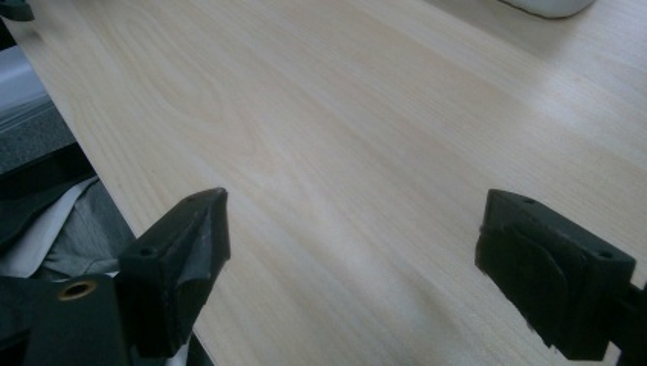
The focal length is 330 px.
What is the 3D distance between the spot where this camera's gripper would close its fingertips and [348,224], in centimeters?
3.3

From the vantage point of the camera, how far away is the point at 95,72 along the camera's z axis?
7.96 inches

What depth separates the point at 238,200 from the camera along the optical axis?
0.15m

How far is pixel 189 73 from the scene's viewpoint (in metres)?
0.20

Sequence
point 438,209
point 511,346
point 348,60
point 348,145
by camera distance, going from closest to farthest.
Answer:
1. point 511,346
2. point 438,209
3. point 348,145
4. point 348,60

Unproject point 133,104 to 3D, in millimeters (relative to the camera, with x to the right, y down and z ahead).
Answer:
(-107, -44, 186)

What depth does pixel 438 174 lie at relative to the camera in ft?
0.51

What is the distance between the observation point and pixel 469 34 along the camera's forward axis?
21.2 centimetres

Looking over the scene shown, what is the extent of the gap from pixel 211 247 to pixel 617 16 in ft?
0.95

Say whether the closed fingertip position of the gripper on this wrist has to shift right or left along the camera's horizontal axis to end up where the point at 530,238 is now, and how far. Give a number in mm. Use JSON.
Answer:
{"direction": "right", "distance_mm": 39}

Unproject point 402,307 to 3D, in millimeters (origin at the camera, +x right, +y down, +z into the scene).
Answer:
(30, 47, 124)

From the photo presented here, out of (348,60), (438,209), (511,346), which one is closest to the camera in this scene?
(511,346)

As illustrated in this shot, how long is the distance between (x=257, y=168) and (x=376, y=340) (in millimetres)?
91

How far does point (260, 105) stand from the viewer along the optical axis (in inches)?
7.17

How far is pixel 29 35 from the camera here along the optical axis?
0.734ft

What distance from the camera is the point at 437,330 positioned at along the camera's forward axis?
12.0cm

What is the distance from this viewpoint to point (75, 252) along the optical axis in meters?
0.24

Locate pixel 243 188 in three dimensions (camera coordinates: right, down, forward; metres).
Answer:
(-0.037, 0.003, 0.154)

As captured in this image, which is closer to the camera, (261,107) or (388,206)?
(388,206)

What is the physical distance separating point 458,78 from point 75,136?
21.3 centimetres

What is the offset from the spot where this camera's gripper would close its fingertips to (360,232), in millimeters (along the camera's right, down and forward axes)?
(7, 15, 29)

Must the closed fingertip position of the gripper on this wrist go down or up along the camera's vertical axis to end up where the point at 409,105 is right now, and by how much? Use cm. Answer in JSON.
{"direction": "up", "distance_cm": 4.8}

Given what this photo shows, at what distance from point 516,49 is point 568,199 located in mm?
106

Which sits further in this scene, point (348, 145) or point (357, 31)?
point (357, 31)

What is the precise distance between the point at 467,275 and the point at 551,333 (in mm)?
60

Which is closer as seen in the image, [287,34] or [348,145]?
[348,145]
